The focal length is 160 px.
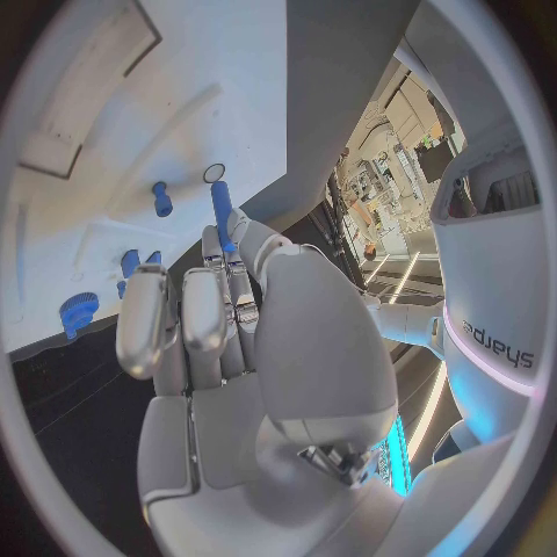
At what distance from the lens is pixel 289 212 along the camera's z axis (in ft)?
1.52

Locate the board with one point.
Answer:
(175, 93)

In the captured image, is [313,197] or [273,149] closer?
[273,149]

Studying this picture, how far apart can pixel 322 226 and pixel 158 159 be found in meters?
0.68

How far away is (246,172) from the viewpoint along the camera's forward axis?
0.549ft

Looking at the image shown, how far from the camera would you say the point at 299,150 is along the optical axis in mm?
190

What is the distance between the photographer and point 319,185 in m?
0.39

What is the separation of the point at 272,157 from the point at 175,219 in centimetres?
12.8

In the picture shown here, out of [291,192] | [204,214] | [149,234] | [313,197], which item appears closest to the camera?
[149,234]

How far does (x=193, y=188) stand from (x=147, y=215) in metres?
0.05

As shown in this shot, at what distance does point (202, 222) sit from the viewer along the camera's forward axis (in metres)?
0.20

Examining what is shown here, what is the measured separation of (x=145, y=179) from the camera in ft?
0.27

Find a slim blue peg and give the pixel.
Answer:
(221, 211)

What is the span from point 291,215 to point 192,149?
1.434ft

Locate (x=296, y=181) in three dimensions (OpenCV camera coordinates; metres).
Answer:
(0.045, -0.149, 0.280)

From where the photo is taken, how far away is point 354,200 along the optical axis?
1.96m

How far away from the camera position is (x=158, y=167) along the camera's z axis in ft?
0.28

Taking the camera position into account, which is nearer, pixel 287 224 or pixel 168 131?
pixel 168 131

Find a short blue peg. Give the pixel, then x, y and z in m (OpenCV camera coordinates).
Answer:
(161, 199), at (-0.083, -0.047, 0.094)

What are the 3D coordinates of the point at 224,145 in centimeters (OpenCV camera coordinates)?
(-4.2, -9.1, 11.3)
